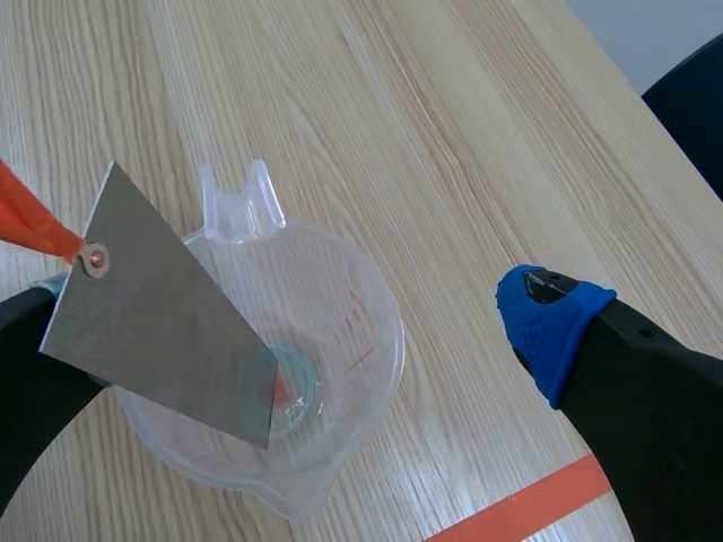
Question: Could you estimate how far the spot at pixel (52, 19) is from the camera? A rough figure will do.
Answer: about 30 cm

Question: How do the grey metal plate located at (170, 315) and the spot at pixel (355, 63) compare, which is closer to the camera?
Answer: the grey metal plate located at (170, 315)

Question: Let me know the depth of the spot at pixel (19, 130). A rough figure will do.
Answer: about 26 cm

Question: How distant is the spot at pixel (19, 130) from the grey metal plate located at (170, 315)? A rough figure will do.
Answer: about 24 cm

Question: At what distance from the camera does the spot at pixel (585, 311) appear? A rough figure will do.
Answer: about 9 cm

